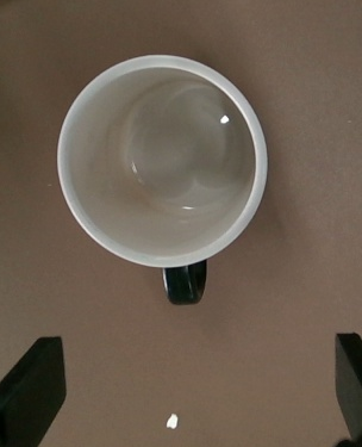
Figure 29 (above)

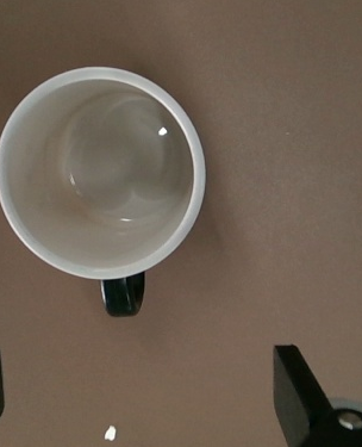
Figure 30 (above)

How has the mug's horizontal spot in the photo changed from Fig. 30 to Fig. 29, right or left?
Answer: right
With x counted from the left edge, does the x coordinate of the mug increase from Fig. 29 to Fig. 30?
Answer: no
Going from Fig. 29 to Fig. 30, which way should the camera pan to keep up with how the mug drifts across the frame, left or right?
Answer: left
